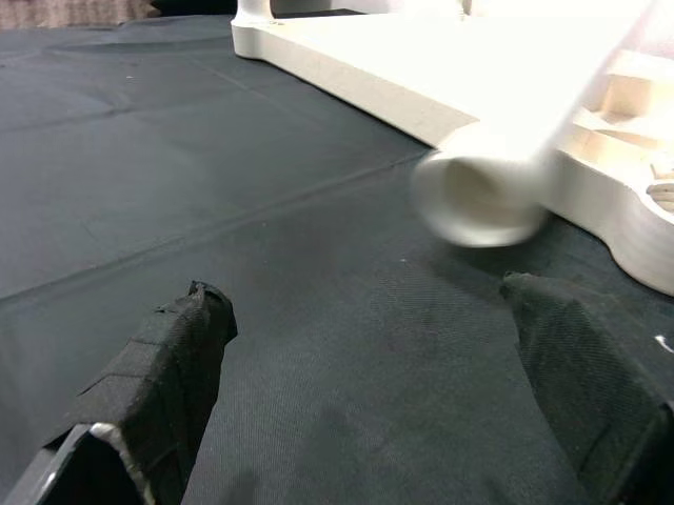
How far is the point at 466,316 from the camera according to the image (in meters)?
0.18

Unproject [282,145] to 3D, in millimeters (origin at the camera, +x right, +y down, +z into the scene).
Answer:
(-44, -75, 303)

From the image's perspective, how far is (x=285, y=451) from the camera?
127mm

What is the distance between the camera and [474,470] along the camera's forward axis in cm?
12.7

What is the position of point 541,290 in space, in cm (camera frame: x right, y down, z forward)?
(4.0, 0.8, 8.7)

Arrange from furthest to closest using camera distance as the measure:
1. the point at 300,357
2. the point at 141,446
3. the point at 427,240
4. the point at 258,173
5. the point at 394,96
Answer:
the point at 394,96 > the point at 258,173 > the point at 427,240 > the point at 300,357 > the point at 141,446

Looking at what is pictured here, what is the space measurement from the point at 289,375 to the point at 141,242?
106 millimetres

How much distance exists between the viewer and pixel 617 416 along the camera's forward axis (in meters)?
0.07

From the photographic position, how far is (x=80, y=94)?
1.183 ft

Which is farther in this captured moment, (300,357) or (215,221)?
(215,221)

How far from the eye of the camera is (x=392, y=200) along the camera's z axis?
251 millimetres

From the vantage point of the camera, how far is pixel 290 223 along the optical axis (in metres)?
0.22

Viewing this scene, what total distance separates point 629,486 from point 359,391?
0.301 feet

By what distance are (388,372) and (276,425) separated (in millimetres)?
43

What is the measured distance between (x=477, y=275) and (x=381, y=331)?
0.06 metres

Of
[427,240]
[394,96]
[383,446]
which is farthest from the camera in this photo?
[394,96]

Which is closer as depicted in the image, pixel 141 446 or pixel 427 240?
pixel 141 446

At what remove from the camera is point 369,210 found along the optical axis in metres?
0.24

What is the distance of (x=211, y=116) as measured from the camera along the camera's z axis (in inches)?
13.32

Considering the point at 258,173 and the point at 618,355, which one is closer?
the point at 618,355

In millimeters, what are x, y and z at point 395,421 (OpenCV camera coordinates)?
(16, 54, 138)

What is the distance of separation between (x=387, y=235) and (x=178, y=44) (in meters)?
0.44

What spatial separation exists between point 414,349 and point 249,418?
0.211ft
